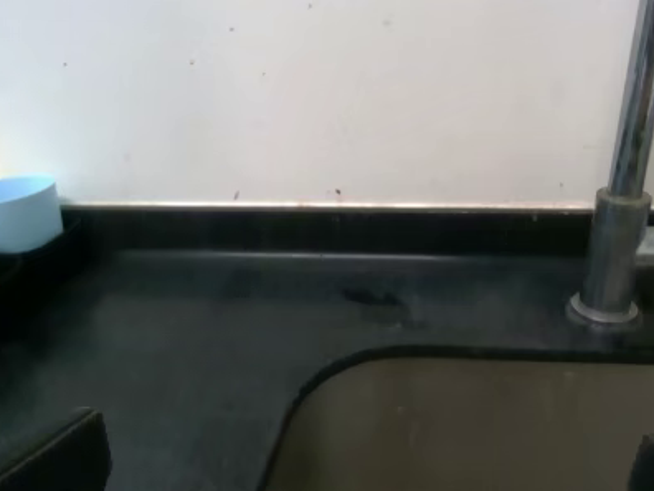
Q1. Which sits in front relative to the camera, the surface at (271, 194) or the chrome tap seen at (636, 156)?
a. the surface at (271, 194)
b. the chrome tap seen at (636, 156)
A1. b. the chrome tap seen at (636, 156)

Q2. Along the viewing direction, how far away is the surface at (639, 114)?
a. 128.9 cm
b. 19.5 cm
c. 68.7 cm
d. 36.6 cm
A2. d. 36.6 cm

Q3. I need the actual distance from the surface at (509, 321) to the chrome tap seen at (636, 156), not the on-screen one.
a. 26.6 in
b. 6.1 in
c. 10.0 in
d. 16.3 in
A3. b. 6.1 in

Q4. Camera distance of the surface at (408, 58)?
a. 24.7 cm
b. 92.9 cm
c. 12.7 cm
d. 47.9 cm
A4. d. 47.9 cm

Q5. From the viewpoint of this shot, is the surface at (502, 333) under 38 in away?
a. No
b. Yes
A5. b. Yes

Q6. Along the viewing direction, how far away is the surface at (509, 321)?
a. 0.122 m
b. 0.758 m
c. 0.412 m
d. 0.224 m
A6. c. 0.412 m

